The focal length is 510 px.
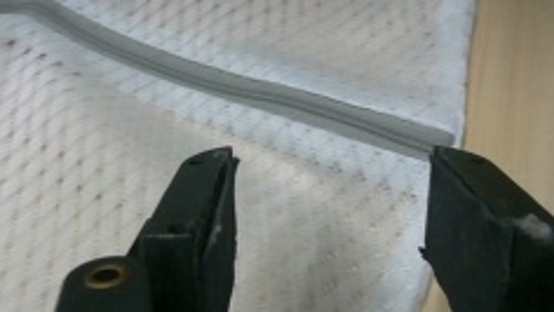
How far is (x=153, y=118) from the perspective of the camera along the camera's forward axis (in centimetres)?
16.3

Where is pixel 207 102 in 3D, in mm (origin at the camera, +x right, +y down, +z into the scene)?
(-22, -17, 166)

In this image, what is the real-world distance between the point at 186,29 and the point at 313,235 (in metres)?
0.092

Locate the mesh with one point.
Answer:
(329, 181)

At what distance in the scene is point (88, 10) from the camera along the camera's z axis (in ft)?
0.628

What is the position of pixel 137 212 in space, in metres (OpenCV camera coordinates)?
(-0.039, 0.016, 0.145)

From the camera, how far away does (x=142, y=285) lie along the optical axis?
6.6cm

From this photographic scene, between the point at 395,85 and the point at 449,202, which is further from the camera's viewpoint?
the point at 395,85

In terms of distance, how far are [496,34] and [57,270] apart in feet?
0.521

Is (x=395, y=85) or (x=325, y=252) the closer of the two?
(x=325, y=252)

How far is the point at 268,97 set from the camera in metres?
0.165

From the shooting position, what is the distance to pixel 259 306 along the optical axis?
0.423 feet

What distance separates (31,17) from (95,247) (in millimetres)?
101

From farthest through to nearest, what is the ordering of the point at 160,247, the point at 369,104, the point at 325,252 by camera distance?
the point at 369,104, the point at 325,252, the point at 160,247

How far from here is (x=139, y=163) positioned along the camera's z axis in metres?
0.154

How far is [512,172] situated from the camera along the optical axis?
14.6 centimetres

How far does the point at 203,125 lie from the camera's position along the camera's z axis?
0.161m

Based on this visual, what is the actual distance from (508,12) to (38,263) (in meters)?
0.174
